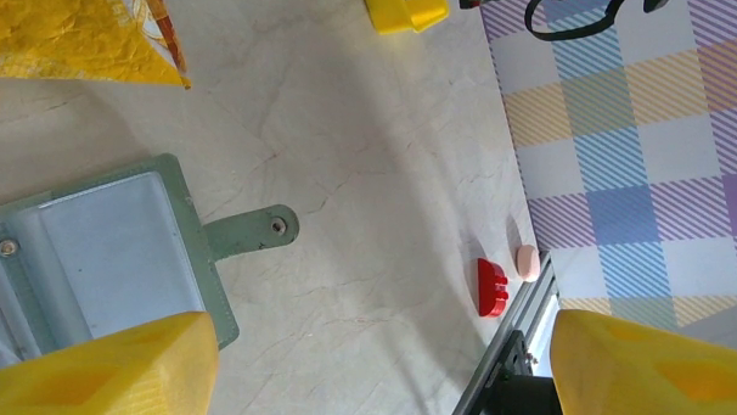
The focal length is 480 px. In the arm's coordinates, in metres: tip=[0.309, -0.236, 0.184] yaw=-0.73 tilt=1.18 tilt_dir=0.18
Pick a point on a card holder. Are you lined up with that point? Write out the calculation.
Card holder: at (105, 251)
Spot straight below the gripper: (29, 339)
Offset right in the picture ≈ 0.020 m
Offset up in the picture ≈ 0.036 m
Picture right, in the arm's axes = (cos(yaw), sin(yaw)) = (cos(-0.73), sin(-0.73)) = (0.745, -0.667)
Picture up, in the arm's axes = (-sin(yaw), cos(yaw)) = (0.667, 0.745)
Move = offset right · picture right + offset up · picture up = 0.020 · (0.745, -0.667) + 0.036 · (0.667, 0.745) = (0.039, 0.013) m
Target = tip + move = (0.309, -0.236) + (0.039, 0.013) = (0.348, -0.223) m
Length of the move = √(0.039² + 0.013²) = 0.041 m
Lined up (within 0.02 m)? 0.041 ≥ 0.02, so no
